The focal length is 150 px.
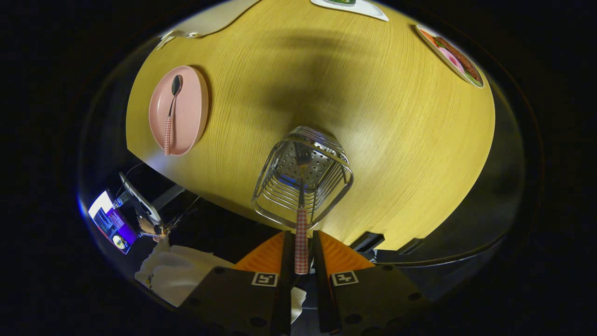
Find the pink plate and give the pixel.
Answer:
(179, 109)

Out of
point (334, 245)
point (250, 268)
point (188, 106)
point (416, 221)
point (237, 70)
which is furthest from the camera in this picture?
point (416, 221)

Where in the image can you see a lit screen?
(111, 224)

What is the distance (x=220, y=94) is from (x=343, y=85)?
7.49 inches

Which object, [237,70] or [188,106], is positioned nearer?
[237,70]

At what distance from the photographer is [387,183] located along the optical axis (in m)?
0.227

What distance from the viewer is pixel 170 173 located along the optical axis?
0.304 meters

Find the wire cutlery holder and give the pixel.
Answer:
(321, 163)

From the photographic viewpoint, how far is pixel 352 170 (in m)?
0.227

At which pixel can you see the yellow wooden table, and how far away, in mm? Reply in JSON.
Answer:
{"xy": [372, 116], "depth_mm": 181}

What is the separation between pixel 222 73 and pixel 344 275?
0.314 meters

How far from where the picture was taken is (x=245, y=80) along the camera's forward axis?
177 mm

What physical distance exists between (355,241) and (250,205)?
0.844ft

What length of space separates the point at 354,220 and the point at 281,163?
0.622ft

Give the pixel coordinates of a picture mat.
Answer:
(451, 56)

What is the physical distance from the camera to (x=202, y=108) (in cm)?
18.4

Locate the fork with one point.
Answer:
(302,233)

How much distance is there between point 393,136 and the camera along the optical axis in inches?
7.44

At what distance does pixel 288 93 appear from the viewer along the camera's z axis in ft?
0.601

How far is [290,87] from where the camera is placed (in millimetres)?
178

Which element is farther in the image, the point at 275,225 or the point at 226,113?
the point at 275,225

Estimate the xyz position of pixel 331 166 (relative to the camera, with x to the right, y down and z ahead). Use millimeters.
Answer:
(42, -12, 218)

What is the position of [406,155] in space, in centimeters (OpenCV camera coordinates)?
(16.2, -3.4, 19.8)
